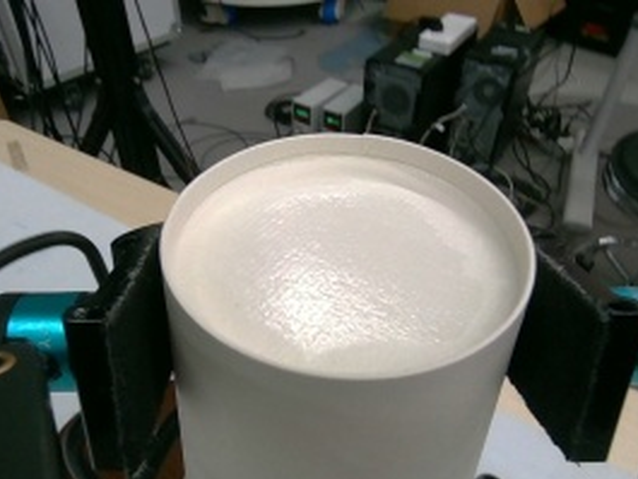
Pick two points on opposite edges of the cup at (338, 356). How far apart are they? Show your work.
Physical size ≈ 5.1 cm
Edges: (174, 356), (509, 356)
Size in the image = 509 − 174 = 335 px
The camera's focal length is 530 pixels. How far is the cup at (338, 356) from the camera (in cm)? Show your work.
Distance = focal length × physical size ÷ size in the image = 530 × 5.1 ÷ 335 = 8.1 cm
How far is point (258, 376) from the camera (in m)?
0.07
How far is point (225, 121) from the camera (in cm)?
190.2
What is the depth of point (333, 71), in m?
2.20
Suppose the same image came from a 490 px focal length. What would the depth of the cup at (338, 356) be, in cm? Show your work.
Distance = focal length × physical size ÷ size in the image = 490 × 5.1 ÷ 335 = 7.5 cm
